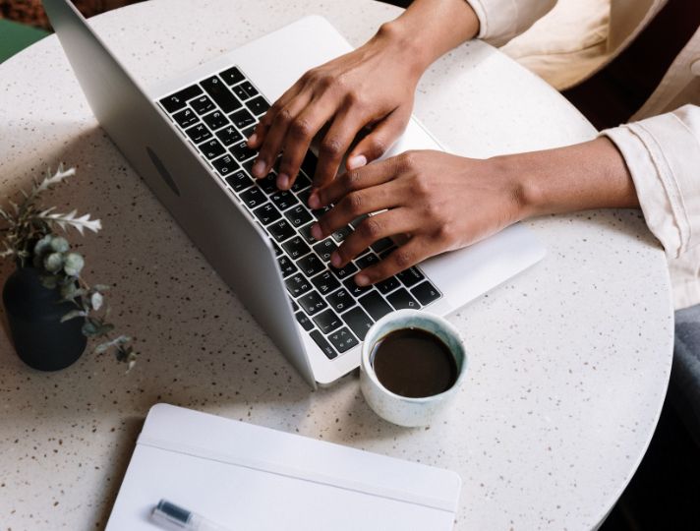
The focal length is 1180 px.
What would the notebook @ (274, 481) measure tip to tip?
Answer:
My estimate is 8.5 in.
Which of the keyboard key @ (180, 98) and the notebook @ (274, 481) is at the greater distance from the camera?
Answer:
Looks like the keyboard key.
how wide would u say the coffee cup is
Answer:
3.0 in, roughly.
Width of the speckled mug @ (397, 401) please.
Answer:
Somewhere near 3.0 in.
